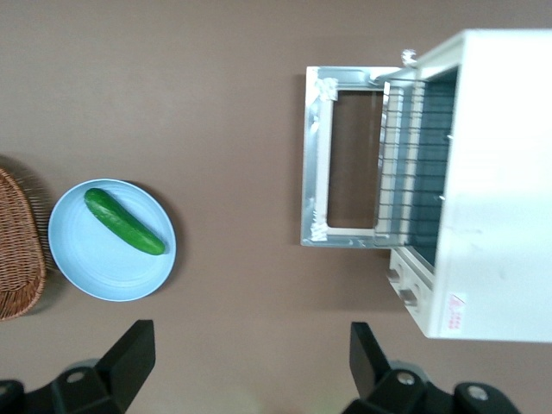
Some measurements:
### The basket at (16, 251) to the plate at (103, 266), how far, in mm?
152 millimetres.

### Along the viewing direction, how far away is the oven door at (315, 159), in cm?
53.7 centimetres.

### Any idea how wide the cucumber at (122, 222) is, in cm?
4.2 centimetres.

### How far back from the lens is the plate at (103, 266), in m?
0.608 metres.

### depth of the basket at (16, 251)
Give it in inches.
23.3 inches.

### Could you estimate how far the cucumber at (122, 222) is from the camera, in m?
0.555 metres.

